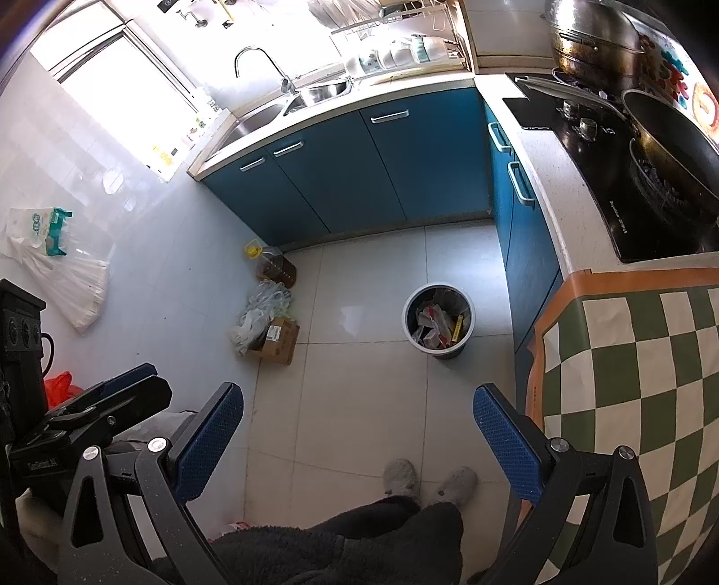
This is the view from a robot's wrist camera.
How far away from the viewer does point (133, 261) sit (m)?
about 0.77m
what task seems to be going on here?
it's not clear, the open gripper is just pointed at the kitchen floor and no task has plainly started.
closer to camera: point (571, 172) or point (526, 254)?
point (571, 172)
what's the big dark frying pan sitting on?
the black stove
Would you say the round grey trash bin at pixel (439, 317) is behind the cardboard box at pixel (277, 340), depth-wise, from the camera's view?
nope
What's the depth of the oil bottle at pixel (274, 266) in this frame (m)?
about 1.35m
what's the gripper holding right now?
nothing, it's empty
